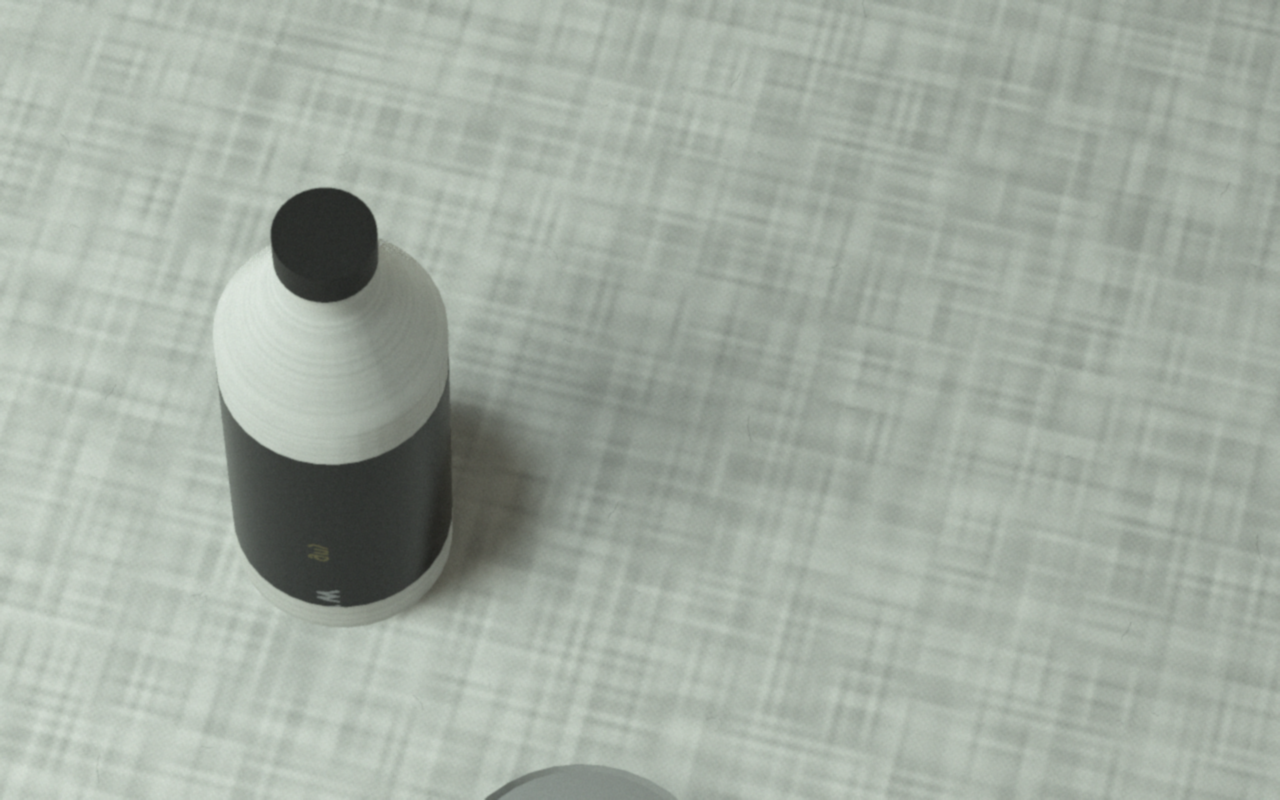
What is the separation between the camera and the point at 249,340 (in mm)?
1356

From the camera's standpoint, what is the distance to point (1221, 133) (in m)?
1.566

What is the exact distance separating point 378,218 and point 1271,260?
291 millimetres

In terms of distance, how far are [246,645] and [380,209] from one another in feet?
0.530

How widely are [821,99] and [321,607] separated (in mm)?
251

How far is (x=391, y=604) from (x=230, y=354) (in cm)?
13.6

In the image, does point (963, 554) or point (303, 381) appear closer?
point (303, 381)

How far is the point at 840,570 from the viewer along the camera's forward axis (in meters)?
1.487

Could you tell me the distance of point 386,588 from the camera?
1.456 m

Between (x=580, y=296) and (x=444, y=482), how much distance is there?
118 millimetres

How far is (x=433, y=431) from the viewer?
4.576ft

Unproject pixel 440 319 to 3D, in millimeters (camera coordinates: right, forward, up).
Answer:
(-58, 1374, 23)

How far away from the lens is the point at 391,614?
4.837 ft

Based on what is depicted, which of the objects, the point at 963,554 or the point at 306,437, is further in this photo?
the point at 963,554

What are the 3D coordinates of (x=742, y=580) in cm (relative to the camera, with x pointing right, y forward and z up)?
(3.2, 148.5, -5.7)

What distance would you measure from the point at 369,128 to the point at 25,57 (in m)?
0.117

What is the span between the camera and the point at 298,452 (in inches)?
53.99

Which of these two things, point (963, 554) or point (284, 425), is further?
point (963, 554)

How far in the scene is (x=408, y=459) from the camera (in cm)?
139.1

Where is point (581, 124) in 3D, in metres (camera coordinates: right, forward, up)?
(-0.019, 1.562, 0.091)

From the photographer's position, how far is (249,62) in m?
1.570
